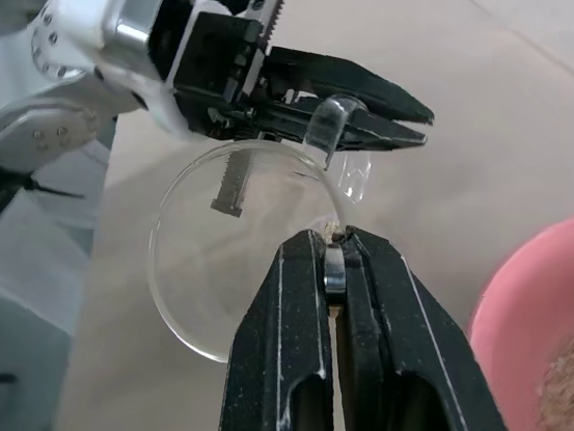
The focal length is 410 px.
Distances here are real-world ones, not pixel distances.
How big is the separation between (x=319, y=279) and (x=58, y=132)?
0.197 meters

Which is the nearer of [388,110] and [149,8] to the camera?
[149,8]

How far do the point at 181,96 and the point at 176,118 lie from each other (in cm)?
2.3

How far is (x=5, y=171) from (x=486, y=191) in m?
0.274

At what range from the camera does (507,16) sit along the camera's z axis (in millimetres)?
322

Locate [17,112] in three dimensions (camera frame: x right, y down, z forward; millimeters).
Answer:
(-133, -51, 199)

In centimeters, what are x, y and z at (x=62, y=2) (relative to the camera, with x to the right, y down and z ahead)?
(-6.7, -6.4, 12.1)

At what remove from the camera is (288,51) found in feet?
0.549

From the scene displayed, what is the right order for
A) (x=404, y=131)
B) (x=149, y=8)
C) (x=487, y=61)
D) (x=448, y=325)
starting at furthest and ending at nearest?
(x=487, y=61) → (x=404, y=131) → (x=149, y=8) → (x=448, y=325)

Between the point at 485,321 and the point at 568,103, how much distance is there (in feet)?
0.569

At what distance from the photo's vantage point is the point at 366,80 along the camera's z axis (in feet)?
0.522

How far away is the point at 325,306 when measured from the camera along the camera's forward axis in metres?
0.068

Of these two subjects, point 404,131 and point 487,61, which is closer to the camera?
point 404,131

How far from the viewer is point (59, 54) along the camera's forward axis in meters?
0.188

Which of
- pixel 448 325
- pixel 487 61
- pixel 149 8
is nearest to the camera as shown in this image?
pixel 448 325

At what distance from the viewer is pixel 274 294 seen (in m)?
0.070

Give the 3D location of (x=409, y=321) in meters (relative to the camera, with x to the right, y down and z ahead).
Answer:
(0.019, 0.016, 0.063)

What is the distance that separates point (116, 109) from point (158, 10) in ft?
0.328

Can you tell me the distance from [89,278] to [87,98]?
0.185m

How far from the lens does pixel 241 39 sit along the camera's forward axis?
0.508ft

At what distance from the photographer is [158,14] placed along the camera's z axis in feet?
0.429

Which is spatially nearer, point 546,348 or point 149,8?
point 149,8

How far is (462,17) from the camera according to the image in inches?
13.59
